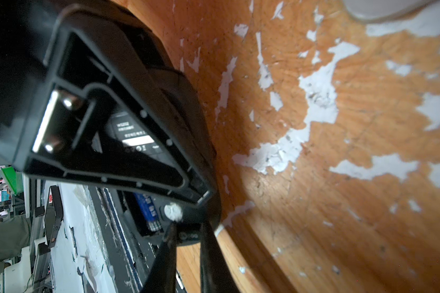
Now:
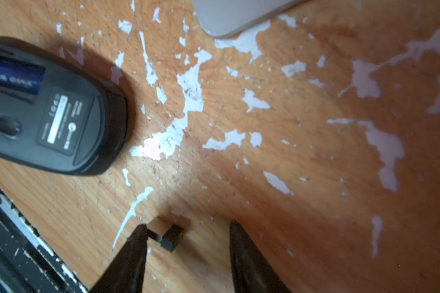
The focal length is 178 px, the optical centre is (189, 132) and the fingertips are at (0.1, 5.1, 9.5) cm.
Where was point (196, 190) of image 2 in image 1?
[313, 223]
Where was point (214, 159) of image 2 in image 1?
[349, 190]
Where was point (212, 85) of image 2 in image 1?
[355, 88]
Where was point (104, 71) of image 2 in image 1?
[215, 77]
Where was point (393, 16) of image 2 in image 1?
out of view
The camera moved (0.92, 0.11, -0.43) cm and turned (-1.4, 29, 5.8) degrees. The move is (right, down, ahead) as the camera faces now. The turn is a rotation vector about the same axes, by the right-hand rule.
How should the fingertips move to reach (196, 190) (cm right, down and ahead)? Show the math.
Match in image 1: (313, 223)
Lens distortion: small
Without the rotation = (313, 223) rotated by (1.4, -29, -5.8) degrees = (213, 195)
Disparity in x = 213 - 196 = 17 px
Pixels from centre = 213 - 189 = 24 px
Depth = (focal length · move right - pixels from centre · move ahead) / disparity = (178 · 0.92 - 24 · (-0.43)) / 17 = (163.76 - (-10.32)) / 17 = 174.08 / 17 = 10.2 cm
Right of the camera ≈ 0.4 cm
Down from the camera ≈ 3.1 cm
From the fingertips = (right, down, depth) - fingertips = (0.4, 3.1, 10.2) - (0.1, 5.1, 9.5) = (0.3, -2.0, 0.7) cm
Is that point where the fingertips would close? maybe
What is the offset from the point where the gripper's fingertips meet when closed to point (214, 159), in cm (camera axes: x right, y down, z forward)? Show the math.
Match in image 1: (349, 190)
Lens distortion: small
Without the rotation = (349, 190) rotated by (1.4, -29, -5.8) degrees = (233, 163)
Disparity in x = 233 - 214 = 19 px
Pixels from centre = 233 - 189 = 44 px
Depth = (focal length · move right - pixels from centre · move ahead) / disparity = (178 · 0.92 - 44 · (-0.43)) / 19 = (163.76 - (-18.92)) / 19 = 182.68 / 19 = 9.6 cm
Right of the camera = (x - centre x) · depth / focal length = (214 - 189) · 9.6 / 178 = 1.3 cm
Down from the camera = (y - centre y) · depth / focal length = (159 - 132) · 9.6 / 178 = 1.5 cm
From the fingertips = (right, down, depth) - fingertips = (1.3, 1.5, 9.6) - (0.1, 5.1, 9.5) = (1.2, -3.6, 0.1) cm
Is that point where the fingertips would close? no
